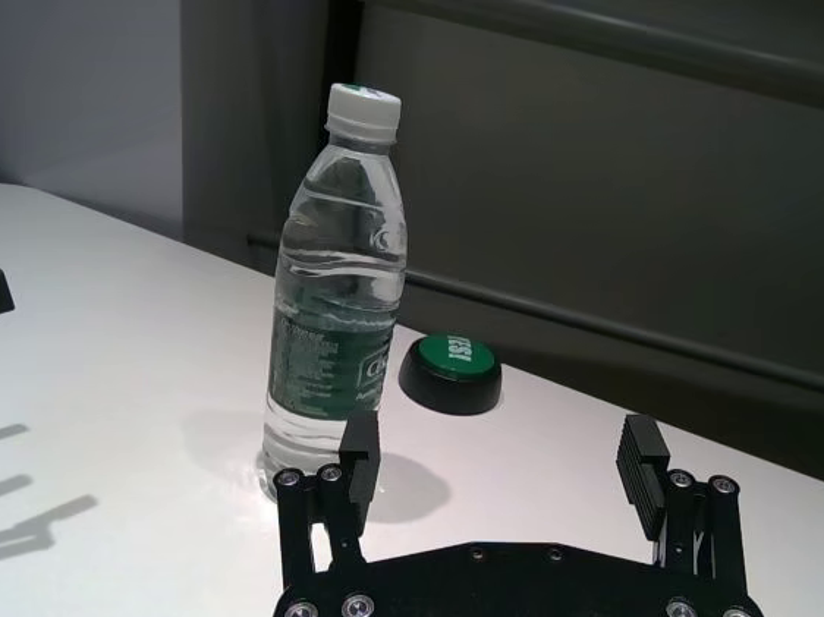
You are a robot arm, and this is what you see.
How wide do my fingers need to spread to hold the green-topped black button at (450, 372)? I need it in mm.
My estimate is 81 millimetres.

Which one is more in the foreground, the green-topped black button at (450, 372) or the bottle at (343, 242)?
That's the bottle.

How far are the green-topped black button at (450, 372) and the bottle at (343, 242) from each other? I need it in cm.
My estimate is 20.1 centimetres.

